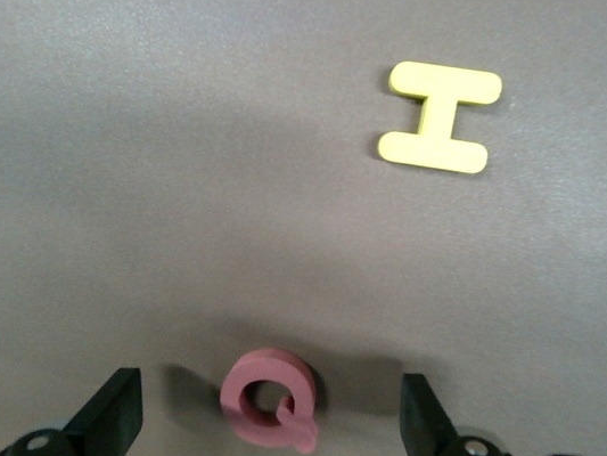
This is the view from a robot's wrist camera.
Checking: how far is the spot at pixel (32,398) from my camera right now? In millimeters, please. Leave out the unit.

163

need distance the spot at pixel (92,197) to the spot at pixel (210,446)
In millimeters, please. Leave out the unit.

98

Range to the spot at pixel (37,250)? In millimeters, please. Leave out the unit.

154

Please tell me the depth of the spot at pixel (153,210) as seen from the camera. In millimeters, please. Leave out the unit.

148

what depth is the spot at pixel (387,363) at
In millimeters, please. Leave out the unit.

149

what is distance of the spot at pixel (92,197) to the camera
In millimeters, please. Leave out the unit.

150

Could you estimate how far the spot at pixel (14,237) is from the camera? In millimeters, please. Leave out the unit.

154

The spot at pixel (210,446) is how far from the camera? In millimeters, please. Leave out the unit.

159

